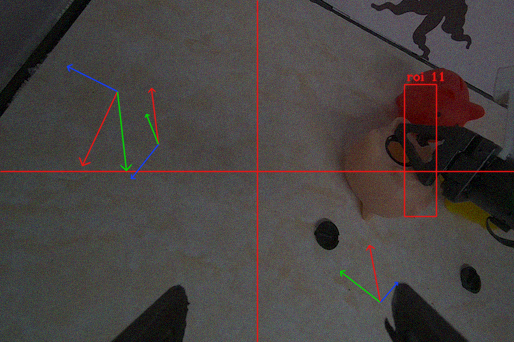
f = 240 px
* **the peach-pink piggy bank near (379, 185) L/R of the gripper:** right
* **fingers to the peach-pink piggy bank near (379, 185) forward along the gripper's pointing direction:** 7.4 inches
